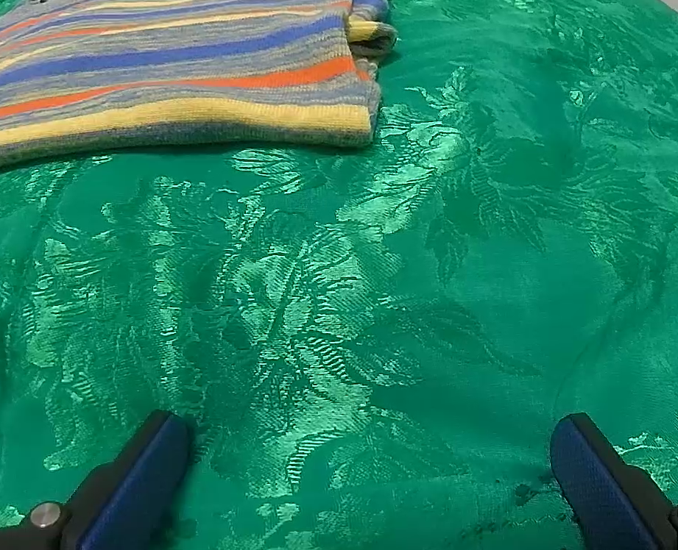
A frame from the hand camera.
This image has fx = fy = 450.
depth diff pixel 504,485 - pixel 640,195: -5 cm
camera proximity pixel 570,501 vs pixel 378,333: pixel 570,501
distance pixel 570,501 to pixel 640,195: 12 cm
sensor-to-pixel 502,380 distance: 11 cm
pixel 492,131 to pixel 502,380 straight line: 9 cm
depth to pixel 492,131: 15 cm
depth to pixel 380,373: 11 cm
